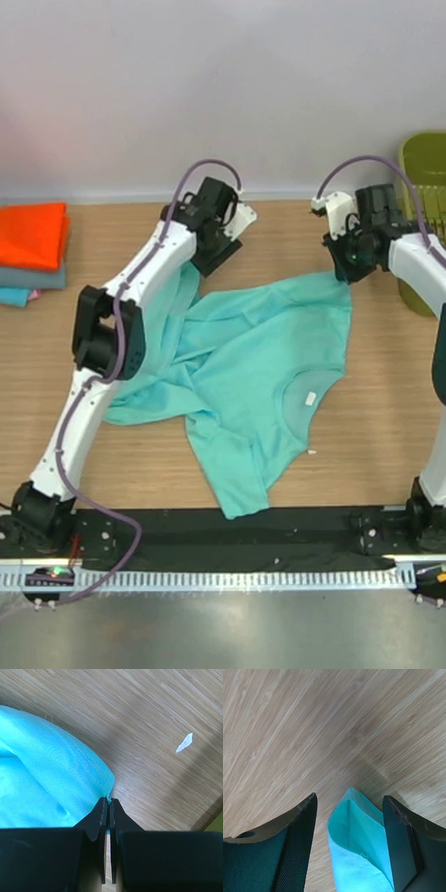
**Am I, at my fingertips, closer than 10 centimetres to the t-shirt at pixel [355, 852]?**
yes

